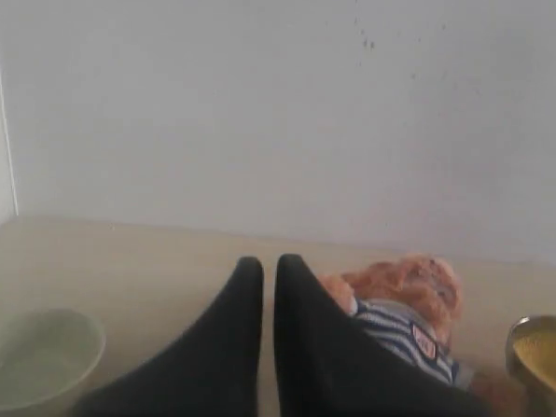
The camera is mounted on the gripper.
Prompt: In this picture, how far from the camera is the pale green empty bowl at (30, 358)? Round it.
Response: 18 in

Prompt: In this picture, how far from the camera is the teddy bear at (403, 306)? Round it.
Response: 18 in

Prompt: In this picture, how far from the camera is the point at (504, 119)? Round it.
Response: 26 in

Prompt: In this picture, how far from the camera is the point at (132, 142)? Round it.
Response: 28 in

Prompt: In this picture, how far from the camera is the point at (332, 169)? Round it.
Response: 28 in

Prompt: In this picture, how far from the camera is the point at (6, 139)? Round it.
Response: 29 in

